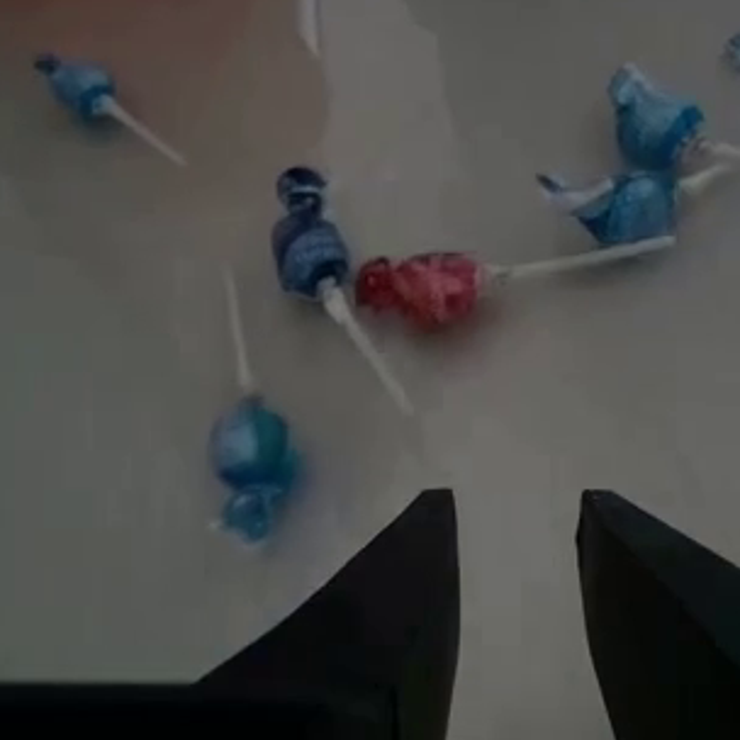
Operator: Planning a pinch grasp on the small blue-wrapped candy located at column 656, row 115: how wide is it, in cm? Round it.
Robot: 2 cm wide.
